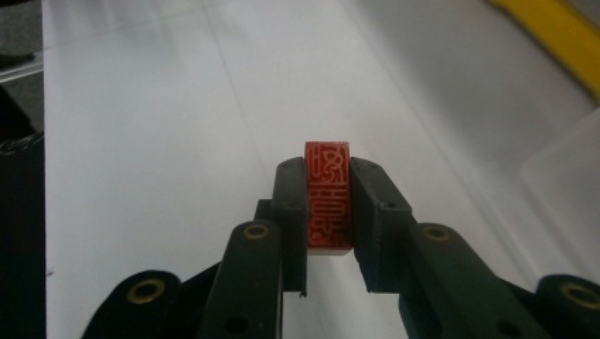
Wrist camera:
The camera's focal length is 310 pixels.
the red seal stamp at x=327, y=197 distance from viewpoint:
9.3 centimeters
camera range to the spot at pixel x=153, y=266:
14.1 centimeters
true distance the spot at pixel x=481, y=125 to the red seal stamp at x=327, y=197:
12.6 centimeters
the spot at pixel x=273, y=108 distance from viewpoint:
17.8 centimeters
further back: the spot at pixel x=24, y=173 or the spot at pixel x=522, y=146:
The spot at pixel x=24, y=173
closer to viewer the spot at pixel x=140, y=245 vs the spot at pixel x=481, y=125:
The spot at pixel x=140, y=245
